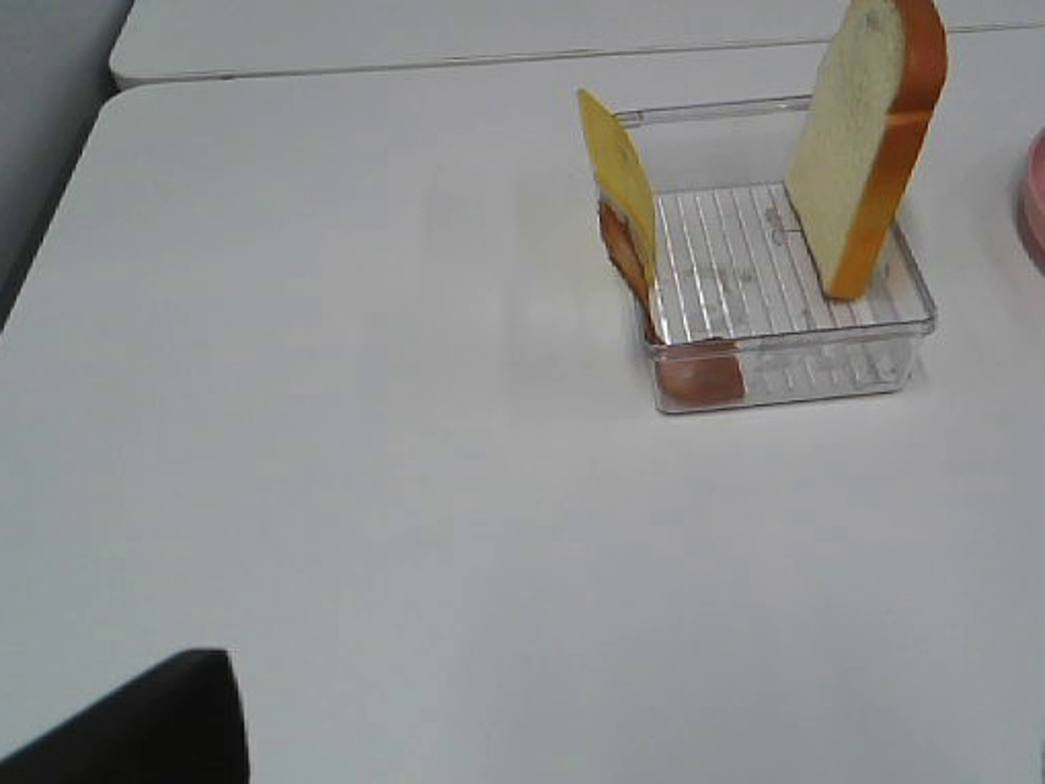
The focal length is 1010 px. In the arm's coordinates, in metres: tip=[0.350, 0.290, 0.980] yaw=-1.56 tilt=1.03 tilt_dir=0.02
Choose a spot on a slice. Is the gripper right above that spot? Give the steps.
Slice: at (881, 76)
Spot straight below the gripper: below the image
Gap right in the image ~ 0.109 m
Gap up in the image ~ 0.372 m
Image right, in the arm's axes = (cos(yaw), sin(yaw)) = (cos(-1.56), sin(-1.56)) = (0.011, -1.000)
Image up, in the arm's axes = (-sin(yaw), cos(yaw)) = (1.000, 0.011)
Move = gap right * image right + gap up * image up = 0.109 * (0.011, -1.000) + 0.372 * (1.000, 0.011) = (0.373, -0.105) m
Goal = tip + move = (0.350, 0.290) + (0.373, -0.105) = (0.723, 0.185) m
Length of the move = sqrt(0.373**2 + (-0.105)**2) = 0.387 m
Lined up (within 0.02 m)? 0.387 >= 0.02, so no
